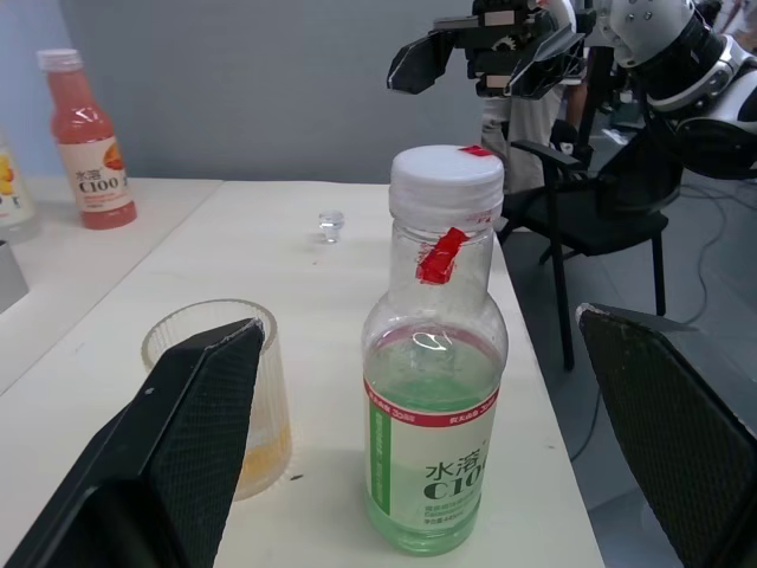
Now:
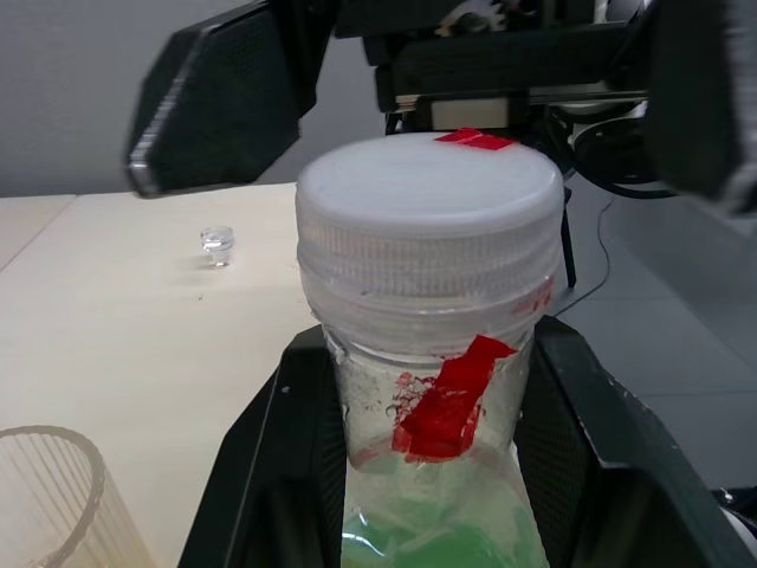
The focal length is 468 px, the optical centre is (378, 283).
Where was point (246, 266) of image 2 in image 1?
[350, 244]
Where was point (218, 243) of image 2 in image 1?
[331, 223]
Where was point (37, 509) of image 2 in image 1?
hidden
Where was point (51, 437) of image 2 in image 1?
[246, 305]
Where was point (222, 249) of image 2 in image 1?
[334, 228]
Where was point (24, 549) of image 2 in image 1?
hidden
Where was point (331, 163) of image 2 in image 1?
[421, 156]
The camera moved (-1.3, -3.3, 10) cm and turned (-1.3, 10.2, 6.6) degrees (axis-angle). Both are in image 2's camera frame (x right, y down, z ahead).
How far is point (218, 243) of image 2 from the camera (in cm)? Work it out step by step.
In image 1: (331, 223)
Lens distortion: small
Corrected for the turn = (331, 223) rotated by (1.3, -10.2, -6.6) degrees = (237, 221)
Parallax in y = 221 - 243 = -22 px
Pixels from centre = 221 - 283 = -62 px
Depth = (focal length * move down - pixels from centre * move ahead) / parallax = (468 * (-3.3) - (-62) * 10) / (-22) = (-1544.4 - (-620)) / (-22) = -924.4 / (-22) = 42.0 cm
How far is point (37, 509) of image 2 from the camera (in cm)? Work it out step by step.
In image 1: hidden, so can't triangulate
Depth by eye ≈ 16.1 cm
